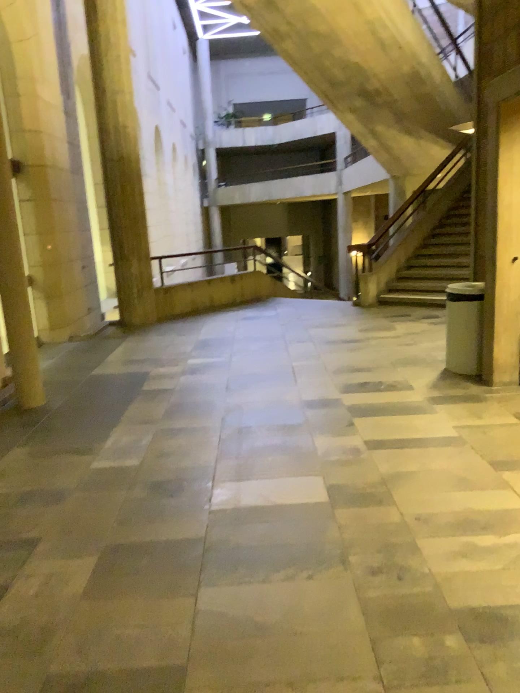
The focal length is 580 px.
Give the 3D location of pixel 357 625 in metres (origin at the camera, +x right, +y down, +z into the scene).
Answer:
(0.34, 0.98, 1.97)

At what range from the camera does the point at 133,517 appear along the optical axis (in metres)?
2.79

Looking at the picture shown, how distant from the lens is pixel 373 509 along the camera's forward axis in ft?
8.99

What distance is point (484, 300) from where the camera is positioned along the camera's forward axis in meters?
4.55

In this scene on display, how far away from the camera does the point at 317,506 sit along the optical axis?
2.81 metres

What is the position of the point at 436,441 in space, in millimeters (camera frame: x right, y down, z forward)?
(1073, 620, 3490)

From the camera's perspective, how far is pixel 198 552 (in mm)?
2465

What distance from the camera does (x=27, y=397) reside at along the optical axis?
457cm

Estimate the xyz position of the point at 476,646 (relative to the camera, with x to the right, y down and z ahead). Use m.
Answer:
(0.70, 0.99, 1.85)

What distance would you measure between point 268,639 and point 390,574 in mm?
572

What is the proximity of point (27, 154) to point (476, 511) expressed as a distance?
4.38 meters

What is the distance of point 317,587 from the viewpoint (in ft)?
7.18

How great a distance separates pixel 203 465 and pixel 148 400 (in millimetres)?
1369

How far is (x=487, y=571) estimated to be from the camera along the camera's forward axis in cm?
222

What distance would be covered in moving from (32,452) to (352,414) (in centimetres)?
214

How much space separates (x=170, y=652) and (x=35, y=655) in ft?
1.49

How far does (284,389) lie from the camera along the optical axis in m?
4.64

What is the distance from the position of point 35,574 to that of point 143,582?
48 centimetres
